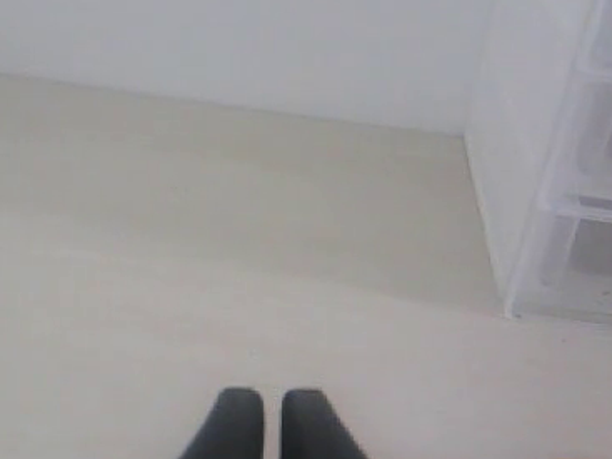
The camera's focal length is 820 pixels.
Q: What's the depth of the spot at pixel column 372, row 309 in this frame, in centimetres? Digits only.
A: 46.9
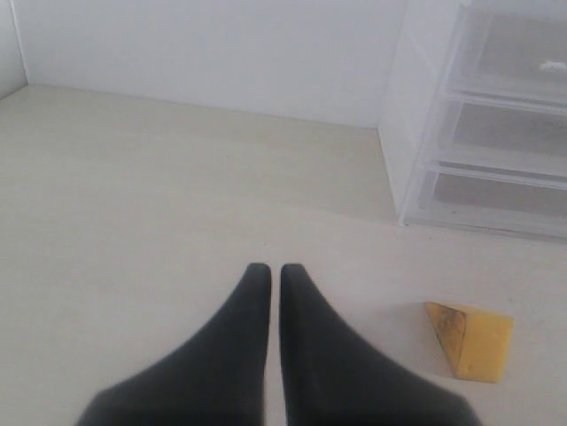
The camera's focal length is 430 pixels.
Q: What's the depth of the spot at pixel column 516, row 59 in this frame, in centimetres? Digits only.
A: 38.3
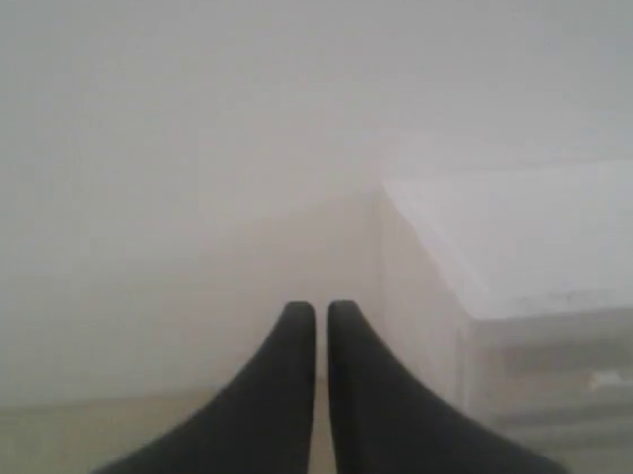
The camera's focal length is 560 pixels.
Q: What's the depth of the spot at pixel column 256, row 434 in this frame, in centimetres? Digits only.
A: 6.7
